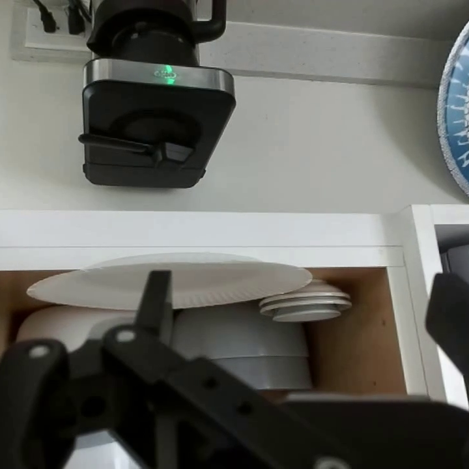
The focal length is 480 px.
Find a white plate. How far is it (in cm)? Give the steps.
Position in the image: (215, 279)
Opposite edges: (33, 285), (311, 277)
Apparent size = sqrt((311 - 33)**2 + (285 - 277)**2) = 278 px
Physical size ~ 23.6 cm
Distance from the camera = focal length * physical size / apparent size = 480 * 23.6 / 278 = 40.7 cm
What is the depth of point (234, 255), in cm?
40.6
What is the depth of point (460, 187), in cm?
86.6
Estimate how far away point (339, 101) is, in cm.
89.6
